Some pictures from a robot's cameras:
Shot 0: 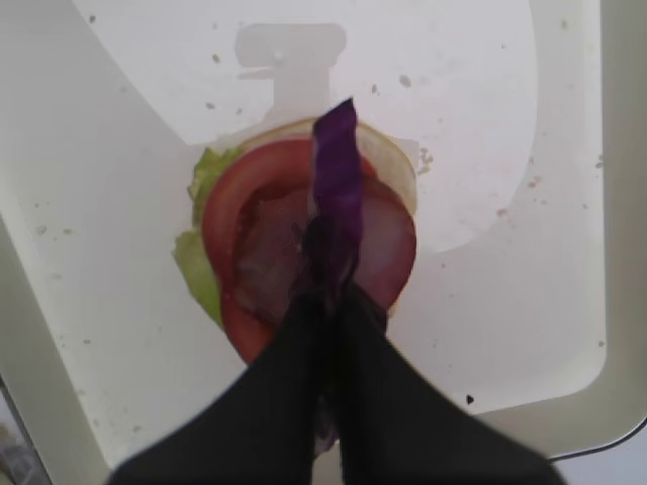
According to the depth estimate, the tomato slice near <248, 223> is 16.0 cm from the camera.
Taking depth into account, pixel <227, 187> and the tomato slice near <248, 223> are 1.4 cm apart.
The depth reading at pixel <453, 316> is 21.5 cm.
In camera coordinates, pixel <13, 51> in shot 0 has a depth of 17.3 cm.
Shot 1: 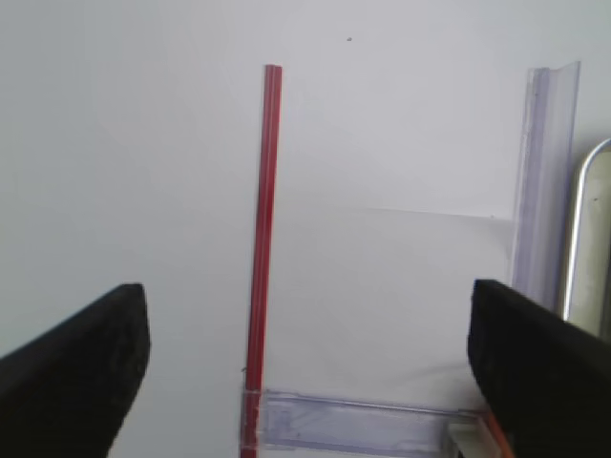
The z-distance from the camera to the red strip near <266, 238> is 30.2 cm.
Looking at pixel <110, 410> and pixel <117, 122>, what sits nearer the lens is pixel <110, 410>.
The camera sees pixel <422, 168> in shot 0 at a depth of 19.3 cm.
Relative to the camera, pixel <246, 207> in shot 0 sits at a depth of 16.3 cm.
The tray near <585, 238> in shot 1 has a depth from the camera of 29.2 cm.
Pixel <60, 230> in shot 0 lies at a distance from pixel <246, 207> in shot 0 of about 8.3 cm.
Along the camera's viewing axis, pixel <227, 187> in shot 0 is 16.2 cm out.
